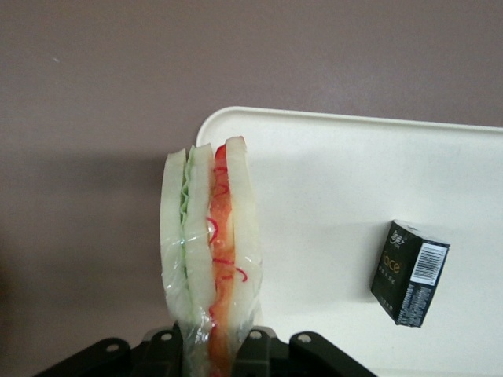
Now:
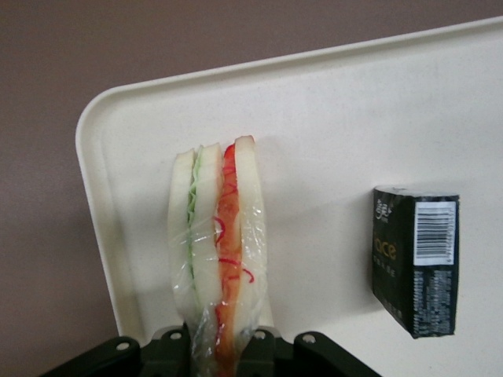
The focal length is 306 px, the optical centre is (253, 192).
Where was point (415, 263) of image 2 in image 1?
[411, 279]
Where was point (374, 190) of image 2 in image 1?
[392, 222]
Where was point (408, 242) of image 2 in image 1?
[410, 265]
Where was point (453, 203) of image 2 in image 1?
[445, 249]
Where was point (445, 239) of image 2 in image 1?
[433, 269]
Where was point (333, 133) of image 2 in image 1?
[376, 176]
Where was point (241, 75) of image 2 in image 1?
[325, 119]
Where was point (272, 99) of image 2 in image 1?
[341, 141]
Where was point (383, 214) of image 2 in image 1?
[397, 242]
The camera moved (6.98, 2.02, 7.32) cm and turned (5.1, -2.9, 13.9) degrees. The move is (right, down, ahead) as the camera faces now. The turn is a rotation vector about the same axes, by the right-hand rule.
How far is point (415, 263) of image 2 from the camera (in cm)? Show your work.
In image 1: (411, 279)
Lens distortion: small
Without the rotation = (411, 279) rotated by (-5.1, 2.9, -13.9) degrees = (456, 267)
Shift in x = 456 - 415 = 41 px
Pixels from centre = 456 - 253 = 203 px
Depth = (focal length * move right - pixels from centre * move ahead) / shift = (306 * 6.98 - 203 * 7.32) / 41 = (2135.88 - 1485.96) / 41 = 649.92 / 41 = 15.9 cm
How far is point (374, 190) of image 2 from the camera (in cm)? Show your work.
In image 1: (392, 222)
Lens distortion: small
Without the rotation = (392, 222) rotated by (-5.1, 2.9, -13.9) degrees = (419, 213)
Shift in x = 419 - 374 = 45 px
Pixels from centre = 419 - 253 = 166 px
Depth = (focal length * move right - pixels from centre * move ahead) / shift = (306 * 6.98 - 166 * 7.32) / 45 = (2135.88 - 1215.12) / 45 = 920.76 / 45 = 20.5 cm
